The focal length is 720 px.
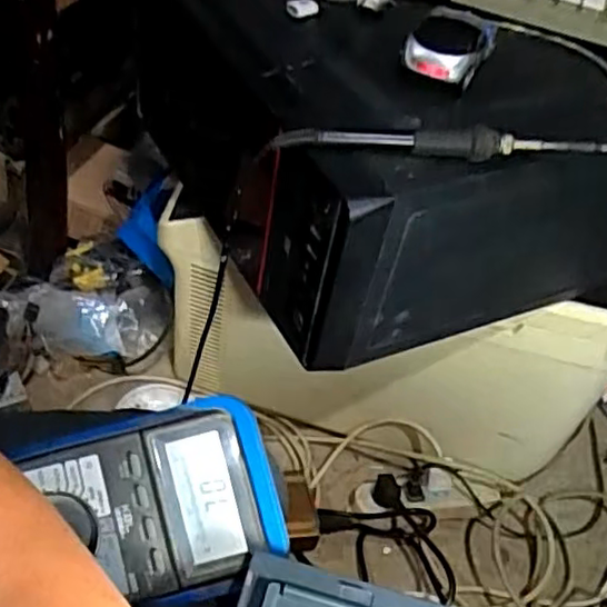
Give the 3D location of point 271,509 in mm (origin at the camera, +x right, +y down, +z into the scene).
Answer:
(-15, 99, 336)

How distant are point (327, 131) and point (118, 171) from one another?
0.61 m

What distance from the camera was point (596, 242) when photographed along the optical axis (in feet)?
2.07

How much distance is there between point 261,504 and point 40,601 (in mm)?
140

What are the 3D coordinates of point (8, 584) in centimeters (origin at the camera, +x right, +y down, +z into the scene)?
(-9.3, 8.8, 21.1)

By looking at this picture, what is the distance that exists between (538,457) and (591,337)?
0.20 m

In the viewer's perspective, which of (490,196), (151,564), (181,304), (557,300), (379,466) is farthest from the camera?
(379,466)

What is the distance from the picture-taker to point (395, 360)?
2.625 feet

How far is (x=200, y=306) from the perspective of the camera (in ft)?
2.71

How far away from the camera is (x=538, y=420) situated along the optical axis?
31.95 inches

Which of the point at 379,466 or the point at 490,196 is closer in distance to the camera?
the point at 490,196

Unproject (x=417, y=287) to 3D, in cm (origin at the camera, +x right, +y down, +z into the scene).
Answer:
(8.6, -1.0, 56.7)

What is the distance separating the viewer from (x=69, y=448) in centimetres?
33.9

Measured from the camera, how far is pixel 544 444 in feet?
2.74

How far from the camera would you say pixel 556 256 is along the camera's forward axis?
24.40 inches

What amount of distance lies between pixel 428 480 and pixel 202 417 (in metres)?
0.56

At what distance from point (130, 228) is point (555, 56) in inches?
20.84

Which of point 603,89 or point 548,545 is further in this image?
point 548,545

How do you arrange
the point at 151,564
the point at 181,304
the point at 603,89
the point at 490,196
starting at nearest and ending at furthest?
the point at 151,564 < the point at 490,196 < the point at 603,89 < the point at 181,304

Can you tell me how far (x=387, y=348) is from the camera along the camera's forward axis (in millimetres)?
603

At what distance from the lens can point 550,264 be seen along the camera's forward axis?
626mm

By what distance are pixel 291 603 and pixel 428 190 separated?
0.29m

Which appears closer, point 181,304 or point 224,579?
point 224,579
